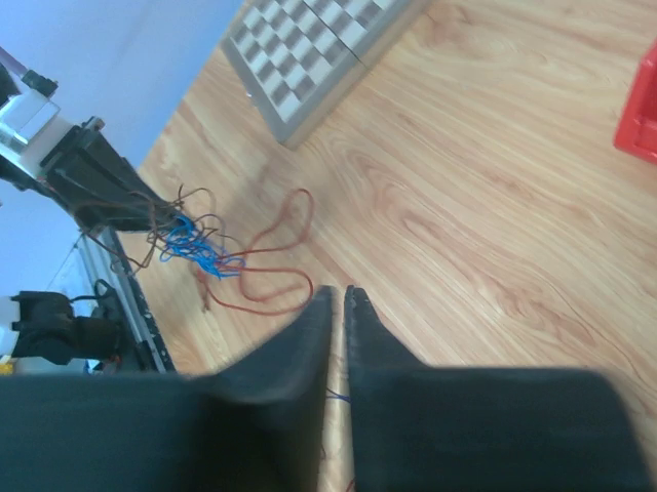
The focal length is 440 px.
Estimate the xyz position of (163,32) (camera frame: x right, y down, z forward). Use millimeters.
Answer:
(-283, -369, 772)

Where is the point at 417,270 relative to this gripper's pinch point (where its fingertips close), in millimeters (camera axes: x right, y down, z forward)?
(83, 6, 275)

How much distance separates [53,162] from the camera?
387 millimetres

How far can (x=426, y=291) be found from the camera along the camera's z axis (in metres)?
0.41

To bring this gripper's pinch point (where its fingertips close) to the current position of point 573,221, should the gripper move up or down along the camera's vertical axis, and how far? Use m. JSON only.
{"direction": "up", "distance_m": 0.037}

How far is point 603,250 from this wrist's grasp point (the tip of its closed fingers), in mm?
274

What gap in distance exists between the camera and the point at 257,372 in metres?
0.08

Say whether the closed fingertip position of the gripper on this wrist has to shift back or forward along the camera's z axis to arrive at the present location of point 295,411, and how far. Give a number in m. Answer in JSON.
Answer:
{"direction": "back", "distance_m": 0.095}

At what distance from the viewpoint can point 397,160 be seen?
1.557 ft

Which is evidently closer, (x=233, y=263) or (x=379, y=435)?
(x=379, y=435)

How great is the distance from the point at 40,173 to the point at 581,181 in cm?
45.4

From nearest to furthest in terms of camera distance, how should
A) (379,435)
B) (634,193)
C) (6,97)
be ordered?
1. (379,435)
2. (634,193)
3. (6,97)

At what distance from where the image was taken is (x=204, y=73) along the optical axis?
2.599 feet

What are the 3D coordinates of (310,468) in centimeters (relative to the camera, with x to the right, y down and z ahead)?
(-0.3, 3.6, 7.1)

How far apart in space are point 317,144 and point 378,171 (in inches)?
4.34

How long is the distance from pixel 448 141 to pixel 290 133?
21.3 centimetres

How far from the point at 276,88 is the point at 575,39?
36.9 centimetres

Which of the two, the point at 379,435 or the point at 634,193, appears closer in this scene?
the point at 379,435

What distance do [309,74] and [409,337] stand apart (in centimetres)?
35.9

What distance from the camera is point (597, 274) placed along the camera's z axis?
0.32m

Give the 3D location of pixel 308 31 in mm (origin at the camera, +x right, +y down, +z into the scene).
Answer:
(-26, -290, 593)

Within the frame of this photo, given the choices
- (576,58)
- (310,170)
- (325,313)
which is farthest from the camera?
(310,170)

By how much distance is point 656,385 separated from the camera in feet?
0.93

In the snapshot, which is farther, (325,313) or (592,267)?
(592,267)

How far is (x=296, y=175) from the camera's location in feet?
1.87

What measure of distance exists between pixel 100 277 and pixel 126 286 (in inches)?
3.79

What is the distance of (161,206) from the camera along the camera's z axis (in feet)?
1.45
